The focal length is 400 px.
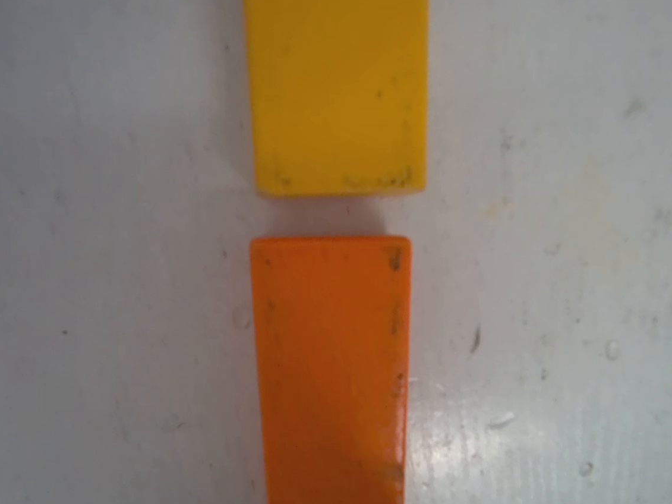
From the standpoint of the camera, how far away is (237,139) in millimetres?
79

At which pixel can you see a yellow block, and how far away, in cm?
(337, 60), 6.7 cm

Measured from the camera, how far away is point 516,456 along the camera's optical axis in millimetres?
93

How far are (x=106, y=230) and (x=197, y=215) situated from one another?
18mm

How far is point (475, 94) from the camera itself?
0.08 meters

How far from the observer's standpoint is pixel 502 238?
0.09m

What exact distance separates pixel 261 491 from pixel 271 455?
0.081ft

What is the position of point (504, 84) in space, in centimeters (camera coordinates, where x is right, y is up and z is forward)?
(3.2, 2.9, 8.3)

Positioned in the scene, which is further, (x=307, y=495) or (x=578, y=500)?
(x=578, y=500)

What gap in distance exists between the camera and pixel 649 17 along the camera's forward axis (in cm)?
8.6

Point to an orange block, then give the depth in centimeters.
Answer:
[334,399], 7.1 centimeters

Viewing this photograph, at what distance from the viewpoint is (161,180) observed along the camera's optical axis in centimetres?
7.8

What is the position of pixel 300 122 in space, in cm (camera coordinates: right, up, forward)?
(-0.6, 1.9, 6.7)

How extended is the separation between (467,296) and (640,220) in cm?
3.9

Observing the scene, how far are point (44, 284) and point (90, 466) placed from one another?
40 millimetres

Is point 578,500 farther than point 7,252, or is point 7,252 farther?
point 578,500

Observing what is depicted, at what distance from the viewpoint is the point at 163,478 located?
0.08m

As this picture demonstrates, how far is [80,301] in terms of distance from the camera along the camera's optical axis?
78 mm
